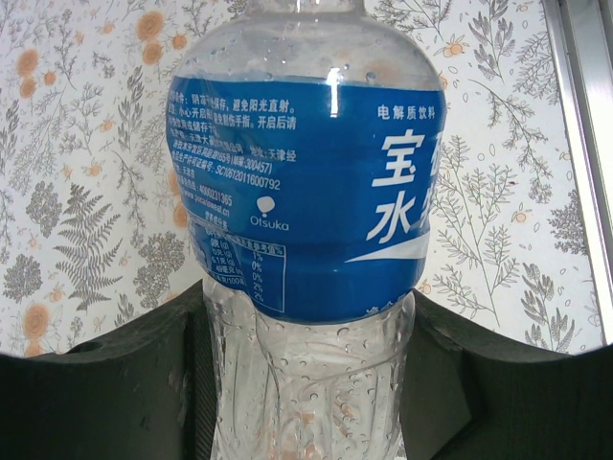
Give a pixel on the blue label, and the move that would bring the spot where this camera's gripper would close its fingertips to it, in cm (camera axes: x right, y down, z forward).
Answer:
(306, 192), offset (-0.1, -2.5, -8.6)

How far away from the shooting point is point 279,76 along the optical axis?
60 millimetres

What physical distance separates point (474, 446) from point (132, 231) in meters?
0.425

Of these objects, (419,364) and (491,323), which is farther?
(491,323)

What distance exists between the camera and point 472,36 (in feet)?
1.155

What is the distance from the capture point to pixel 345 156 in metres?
0.061

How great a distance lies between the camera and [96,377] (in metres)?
0.056

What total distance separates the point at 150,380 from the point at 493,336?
0.073 metres

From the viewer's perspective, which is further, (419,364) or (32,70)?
(32,70)

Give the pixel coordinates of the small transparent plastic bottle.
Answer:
[306,384]

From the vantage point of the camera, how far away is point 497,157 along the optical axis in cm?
32.9

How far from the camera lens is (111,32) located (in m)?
0.487

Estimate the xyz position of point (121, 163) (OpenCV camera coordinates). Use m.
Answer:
(-0.218, -0.081, 0.447)

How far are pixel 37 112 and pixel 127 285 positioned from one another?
0.941 ft

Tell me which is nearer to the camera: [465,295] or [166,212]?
[465,295]

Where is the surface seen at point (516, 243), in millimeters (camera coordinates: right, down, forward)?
(180, 11, 314)

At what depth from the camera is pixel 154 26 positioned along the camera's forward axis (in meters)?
0.467

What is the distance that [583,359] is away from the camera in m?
0.041

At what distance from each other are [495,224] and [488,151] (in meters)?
0.066
